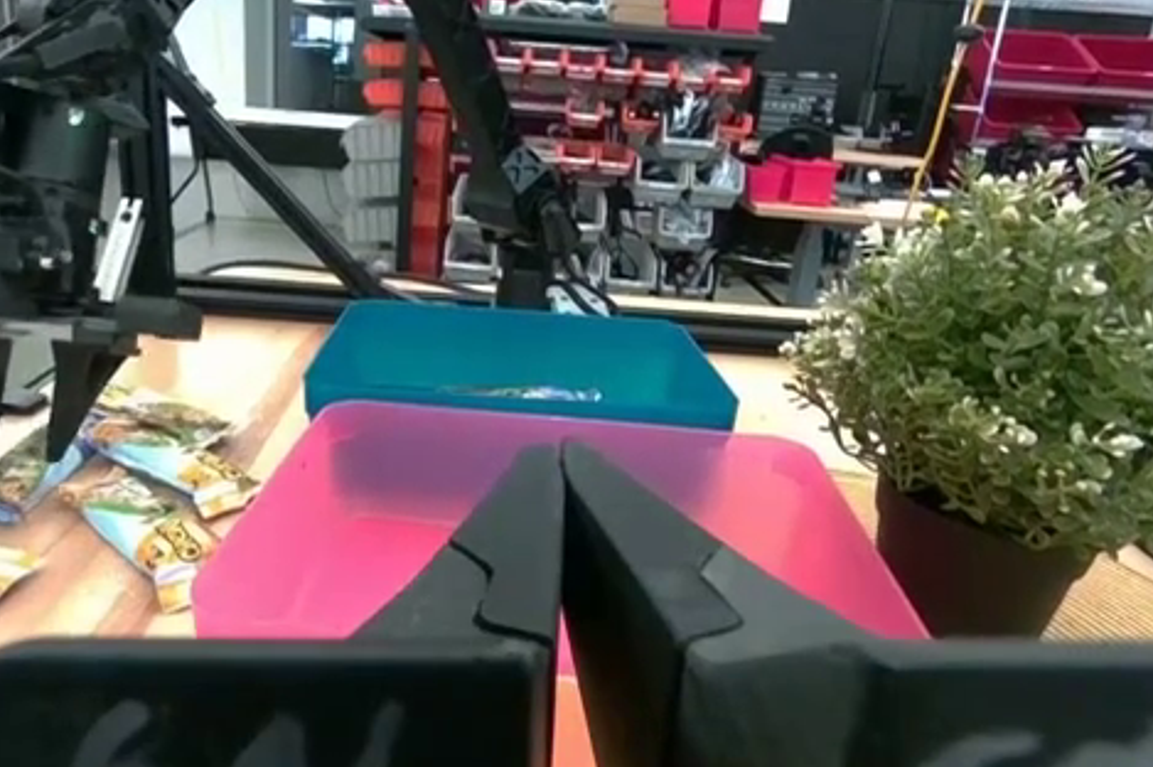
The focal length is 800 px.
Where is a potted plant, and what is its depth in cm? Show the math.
Position in the image: (1026, 355)
Endpoints: (957, 194), (1147, 544)
Span in the image = sqrt((1147 - 957)^2 + (544 - 194)^2) = 398 px
Actual span ≈ 14.1 cm
Depth = focal length * actual span / span in the image = 800 * 14.1 / 398 = 28.3 cm
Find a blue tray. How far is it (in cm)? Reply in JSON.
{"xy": [419, 355], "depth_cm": 63.1}
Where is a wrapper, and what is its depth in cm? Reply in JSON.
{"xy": [146, 527], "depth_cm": 40.5}
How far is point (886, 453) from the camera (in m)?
0.33
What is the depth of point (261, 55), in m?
4.27
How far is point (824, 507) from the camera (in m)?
0.36
